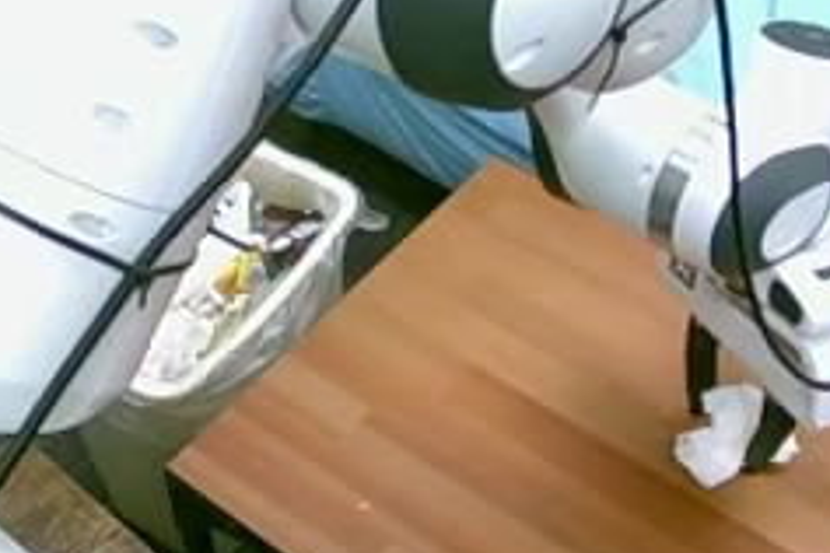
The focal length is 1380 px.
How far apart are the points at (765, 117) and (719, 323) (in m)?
0.227
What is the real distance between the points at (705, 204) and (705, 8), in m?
0.196
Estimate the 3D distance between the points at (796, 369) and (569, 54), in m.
0.522
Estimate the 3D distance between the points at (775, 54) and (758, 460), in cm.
32.2
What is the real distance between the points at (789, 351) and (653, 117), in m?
0.207
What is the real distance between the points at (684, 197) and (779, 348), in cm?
18.2
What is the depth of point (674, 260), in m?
1.045
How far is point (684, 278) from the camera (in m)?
1.035
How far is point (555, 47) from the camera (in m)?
0.466
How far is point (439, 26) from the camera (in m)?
0.457
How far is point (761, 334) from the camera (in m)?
0.954
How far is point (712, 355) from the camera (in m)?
1.048
